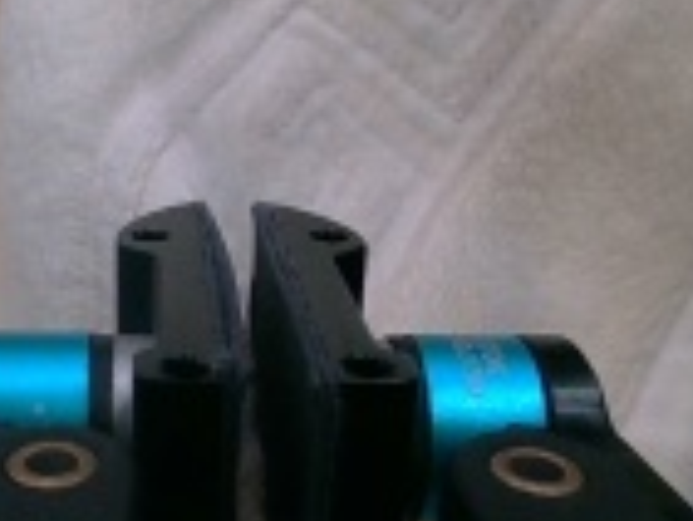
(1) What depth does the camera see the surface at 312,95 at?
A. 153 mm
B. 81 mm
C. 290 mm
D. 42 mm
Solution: A.
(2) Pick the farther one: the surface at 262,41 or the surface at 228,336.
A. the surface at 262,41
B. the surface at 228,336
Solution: A.
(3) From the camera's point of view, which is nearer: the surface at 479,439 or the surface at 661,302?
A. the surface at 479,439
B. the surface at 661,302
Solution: A.
